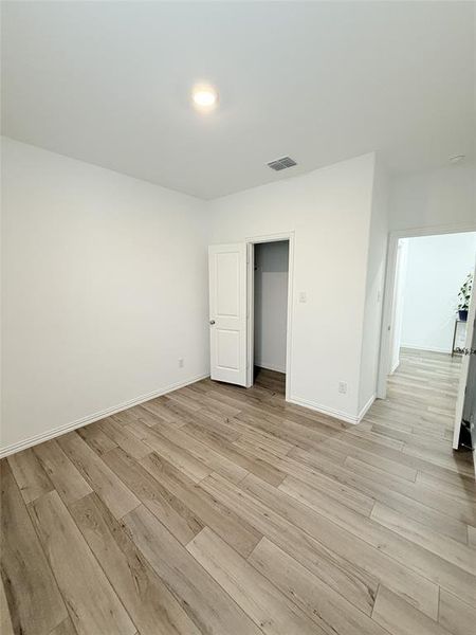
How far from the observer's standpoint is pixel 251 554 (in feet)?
4.55

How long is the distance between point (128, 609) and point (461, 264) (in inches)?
269

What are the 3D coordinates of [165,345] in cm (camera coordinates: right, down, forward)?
(-100, 39, 339)

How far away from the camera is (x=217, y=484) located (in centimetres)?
187

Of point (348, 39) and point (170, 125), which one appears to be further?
point (170, 125)

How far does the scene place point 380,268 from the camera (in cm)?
285

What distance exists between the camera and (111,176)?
2.70 metres

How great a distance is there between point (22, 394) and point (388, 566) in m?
3.02

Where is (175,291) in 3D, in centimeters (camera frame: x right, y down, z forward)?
(-89, -37, 345)

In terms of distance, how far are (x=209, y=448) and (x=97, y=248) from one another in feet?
7.76

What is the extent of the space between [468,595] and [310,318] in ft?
7.14

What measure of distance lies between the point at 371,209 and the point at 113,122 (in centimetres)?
236

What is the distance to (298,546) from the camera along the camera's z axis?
1.42 m

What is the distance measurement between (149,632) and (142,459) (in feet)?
3.82

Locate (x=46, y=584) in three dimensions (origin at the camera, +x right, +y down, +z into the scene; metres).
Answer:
(-0.98, 1.36, 1.25)

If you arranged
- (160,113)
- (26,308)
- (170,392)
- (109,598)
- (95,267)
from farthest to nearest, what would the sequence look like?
(170,392)
(95,267)
(26,308)
(160,113)
(109,598)

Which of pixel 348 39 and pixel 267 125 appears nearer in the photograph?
pixel 348 39

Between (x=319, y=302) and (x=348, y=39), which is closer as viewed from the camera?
(x=348, y=39)

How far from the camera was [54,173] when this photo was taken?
2320 millimetres

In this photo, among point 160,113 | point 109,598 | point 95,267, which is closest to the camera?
point 109,598

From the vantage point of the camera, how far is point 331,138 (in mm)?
2080

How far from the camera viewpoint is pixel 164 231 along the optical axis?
3238 mm

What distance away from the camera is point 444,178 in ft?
8.53
